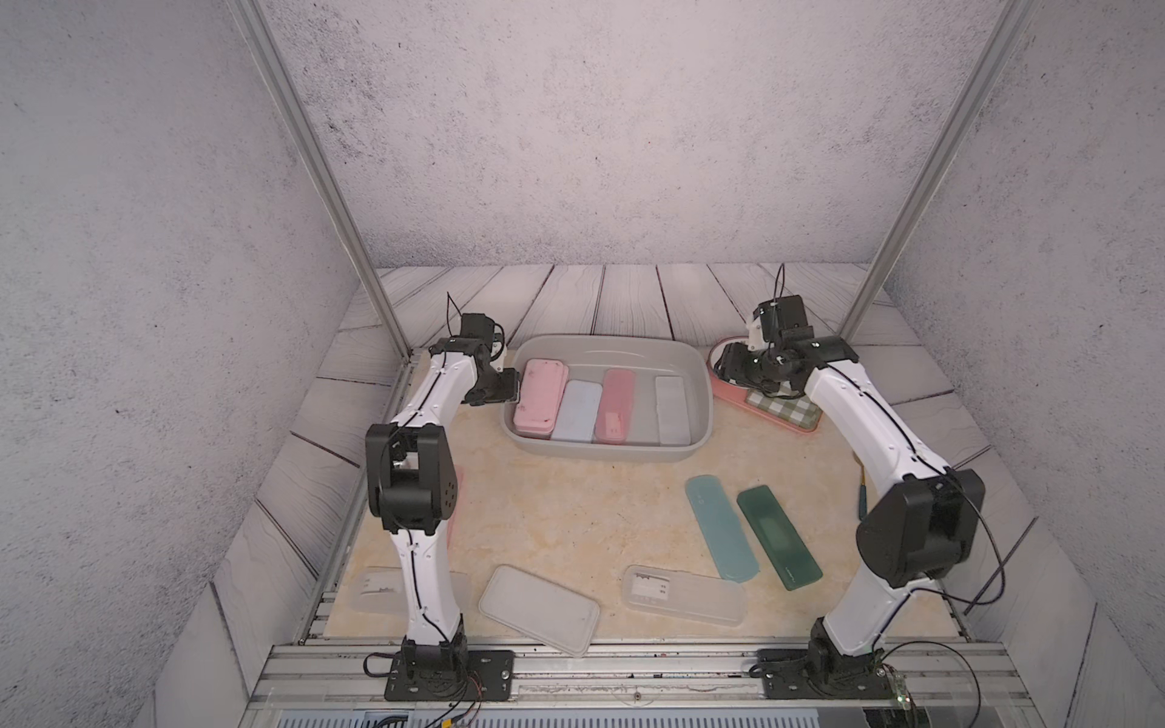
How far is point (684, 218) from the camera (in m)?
0.989
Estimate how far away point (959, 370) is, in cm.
86.2
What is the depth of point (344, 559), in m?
0.894
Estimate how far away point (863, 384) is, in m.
0.568
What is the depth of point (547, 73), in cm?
79.0
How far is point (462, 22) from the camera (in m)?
0.736
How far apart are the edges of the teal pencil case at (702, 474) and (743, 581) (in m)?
0.219
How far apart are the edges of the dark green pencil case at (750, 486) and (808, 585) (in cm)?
20.3
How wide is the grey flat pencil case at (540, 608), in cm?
8.6
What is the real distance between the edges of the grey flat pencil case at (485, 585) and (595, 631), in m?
0.209
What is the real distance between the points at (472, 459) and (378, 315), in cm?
44.2
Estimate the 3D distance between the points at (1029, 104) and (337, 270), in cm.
125.9
